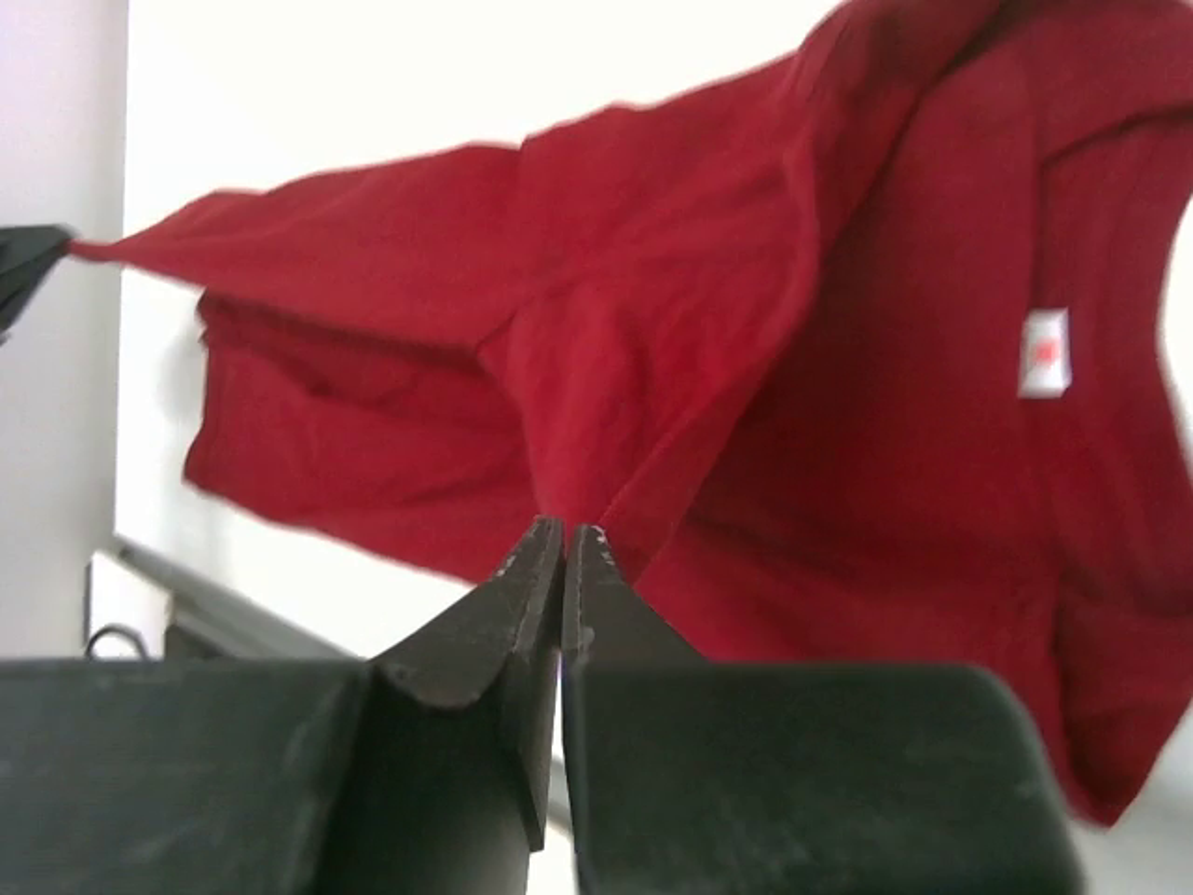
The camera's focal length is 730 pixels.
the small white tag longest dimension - 2.9 cm.
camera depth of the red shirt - 29.5 cm.
